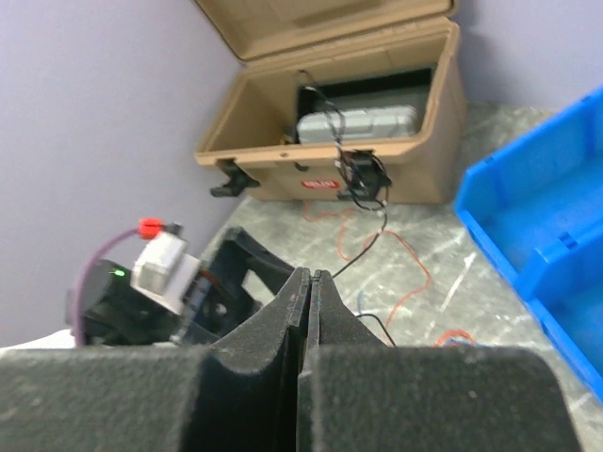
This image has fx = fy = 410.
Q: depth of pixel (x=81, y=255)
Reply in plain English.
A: I'd estimate 75.6cm.
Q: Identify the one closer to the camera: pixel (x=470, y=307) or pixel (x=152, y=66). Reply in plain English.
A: I'd say pixel (x=470, y=307).
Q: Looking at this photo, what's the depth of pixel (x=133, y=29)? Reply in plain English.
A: That's 70.1cm.
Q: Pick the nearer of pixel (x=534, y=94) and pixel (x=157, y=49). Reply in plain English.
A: Should be pixel (x=534, y=94).
